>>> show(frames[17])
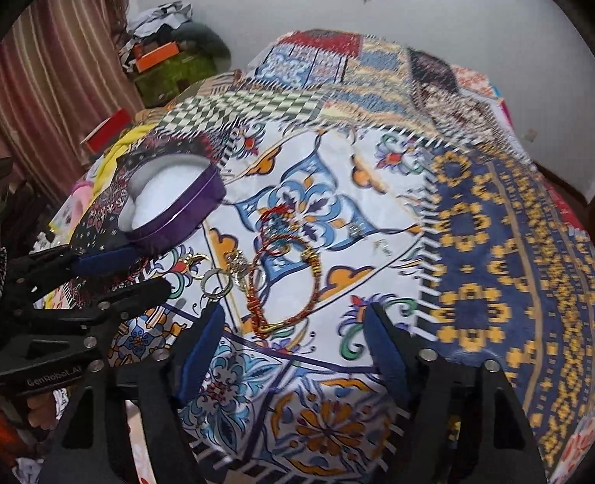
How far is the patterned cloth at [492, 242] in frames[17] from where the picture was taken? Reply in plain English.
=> Approximately 113 millimetres.
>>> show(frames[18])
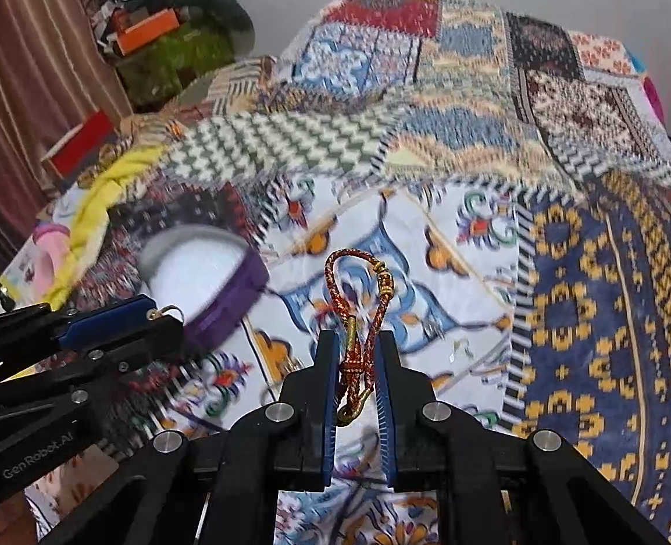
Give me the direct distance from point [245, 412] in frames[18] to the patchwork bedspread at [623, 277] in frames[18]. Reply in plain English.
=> Roughly 233 millimetres.
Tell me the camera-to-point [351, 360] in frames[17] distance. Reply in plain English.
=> It's roughly 106 millimetres from the lens.
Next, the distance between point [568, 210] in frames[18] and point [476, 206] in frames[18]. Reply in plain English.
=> Looks like 70 millimetres.
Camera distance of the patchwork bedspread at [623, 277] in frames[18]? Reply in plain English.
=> 155 millimetres.
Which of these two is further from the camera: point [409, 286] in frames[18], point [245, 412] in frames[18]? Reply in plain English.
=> Point [409, 286] in frames[18] is farther.
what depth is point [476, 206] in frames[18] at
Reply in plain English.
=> Its depth is about 234 millimetres.
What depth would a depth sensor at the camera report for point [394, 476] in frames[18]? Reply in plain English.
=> The camera is 67 millimetres from point [394, 476] in frames[18].
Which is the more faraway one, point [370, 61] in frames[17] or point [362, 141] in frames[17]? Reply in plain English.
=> Point [370, 61] in frames[17].
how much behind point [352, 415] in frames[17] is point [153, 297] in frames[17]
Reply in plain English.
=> 38 millimetres.
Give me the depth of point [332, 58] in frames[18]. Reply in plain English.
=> It's about 554 millimetres away.
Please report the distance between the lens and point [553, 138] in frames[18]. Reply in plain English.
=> It's 380 millimetres away.
